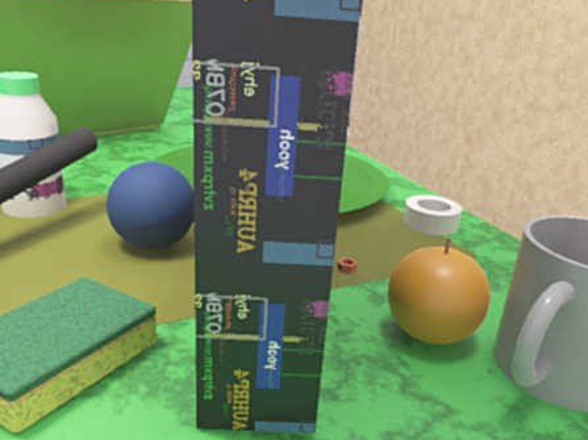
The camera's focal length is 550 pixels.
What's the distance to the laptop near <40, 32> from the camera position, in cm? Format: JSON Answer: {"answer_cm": 55.7}
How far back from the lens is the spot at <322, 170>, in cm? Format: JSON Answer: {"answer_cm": 20.9}
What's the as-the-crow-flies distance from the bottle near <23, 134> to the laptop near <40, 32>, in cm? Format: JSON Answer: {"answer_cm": 16.6}
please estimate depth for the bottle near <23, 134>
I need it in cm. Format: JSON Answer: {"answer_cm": 44.4}
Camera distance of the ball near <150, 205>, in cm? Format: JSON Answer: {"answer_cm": 39.2}
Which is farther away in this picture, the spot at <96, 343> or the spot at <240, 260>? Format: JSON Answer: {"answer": "spot at <96, 343>"}
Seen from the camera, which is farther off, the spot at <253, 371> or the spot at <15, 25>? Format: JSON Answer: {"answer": "spot at <15, 25>"}
